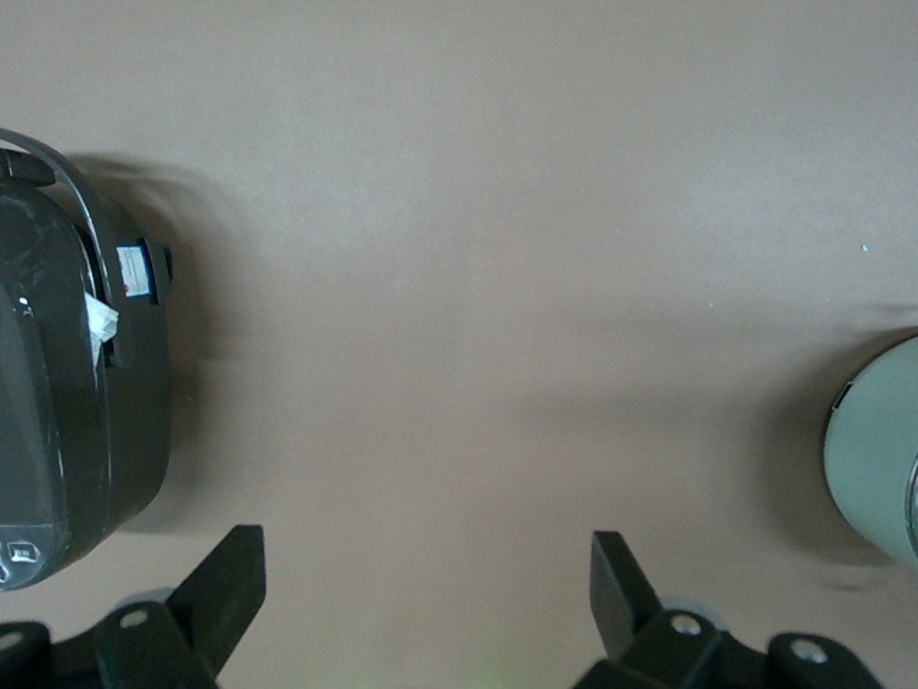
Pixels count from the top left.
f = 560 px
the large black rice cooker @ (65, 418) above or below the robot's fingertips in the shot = above
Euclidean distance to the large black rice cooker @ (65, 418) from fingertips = 0.411 m
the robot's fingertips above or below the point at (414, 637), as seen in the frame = above
